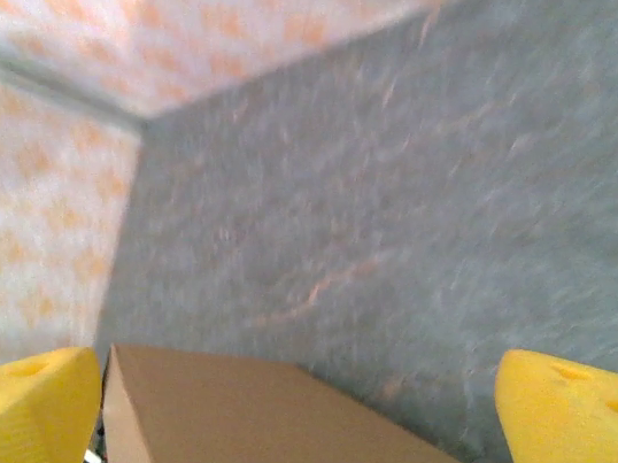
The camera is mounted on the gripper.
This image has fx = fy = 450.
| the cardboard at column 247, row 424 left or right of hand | left |
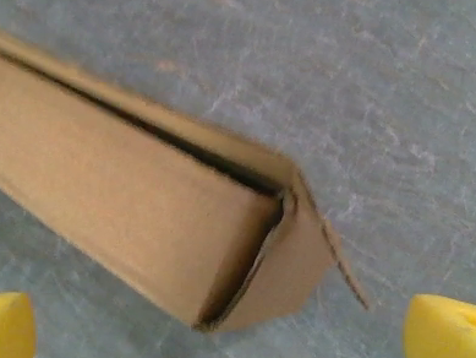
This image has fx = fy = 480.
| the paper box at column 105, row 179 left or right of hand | left |
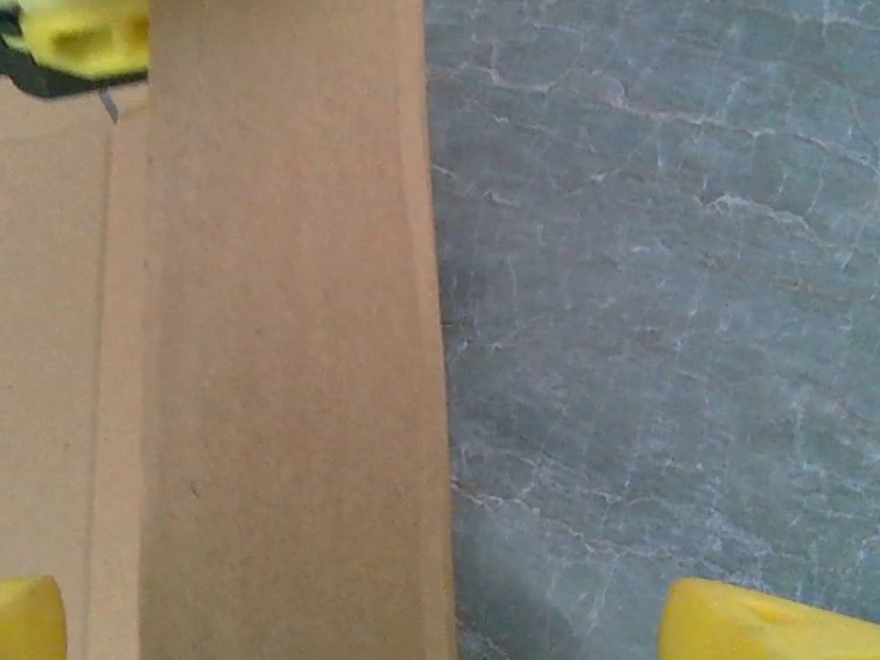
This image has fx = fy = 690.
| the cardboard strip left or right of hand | left |
